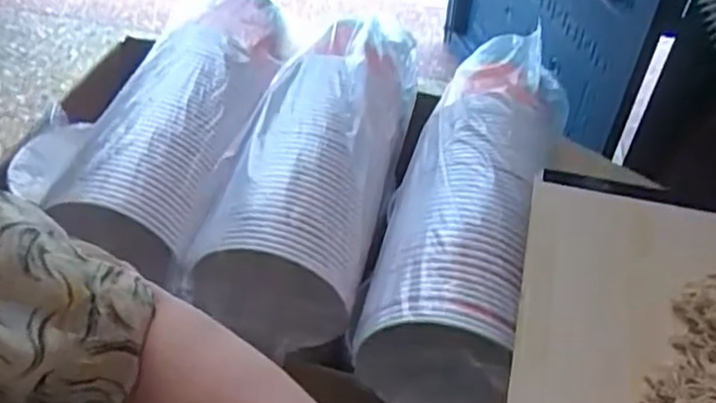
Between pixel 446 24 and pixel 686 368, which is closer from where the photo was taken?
pixel 686 368

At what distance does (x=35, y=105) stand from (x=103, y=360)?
1.622 meters

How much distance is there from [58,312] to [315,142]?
0.476 meters

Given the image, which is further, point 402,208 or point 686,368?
point 402,208

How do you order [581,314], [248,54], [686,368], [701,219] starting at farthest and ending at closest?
[248,54] → [701,219] → [581,314] → [686,368]

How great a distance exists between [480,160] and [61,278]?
20.50 inches

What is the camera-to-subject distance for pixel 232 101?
0.819 metres

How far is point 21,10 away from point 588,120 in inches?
67.67

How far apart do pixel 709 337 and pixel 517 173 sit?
0.880ft

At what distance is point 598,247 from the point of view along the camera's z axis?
61.3cm

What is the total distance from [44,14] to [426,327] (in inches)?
73.83

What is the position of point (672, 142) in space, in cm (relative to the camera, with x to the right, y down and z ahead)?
(68.4, -12.8, 150.0)

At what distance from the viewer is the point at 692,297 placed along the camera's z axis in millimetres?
547

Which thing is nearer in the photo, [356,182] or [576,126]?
[356,182]

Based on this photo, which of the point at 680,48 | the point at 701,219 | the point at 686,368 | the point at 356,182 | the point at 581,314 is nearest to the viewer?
the point at 686,368

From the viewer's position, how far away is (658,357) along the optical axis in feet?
1.685

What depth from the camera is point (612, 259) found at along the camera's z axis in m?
0.597

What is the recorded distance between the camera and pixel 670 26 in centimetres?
123.1

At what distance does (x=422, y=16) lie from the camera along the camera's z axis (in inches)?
90.10

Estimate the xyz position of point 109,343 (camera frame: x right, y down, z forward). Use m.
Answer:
(-0.112, 0.064, 0.309)

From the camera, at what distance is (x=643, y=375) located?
19.70 inches

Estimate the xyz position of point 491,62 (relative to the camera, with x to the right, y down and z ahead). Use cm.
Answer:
(17.5, -18.2, 90.8)

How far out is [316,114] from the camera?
76.7 centimetres
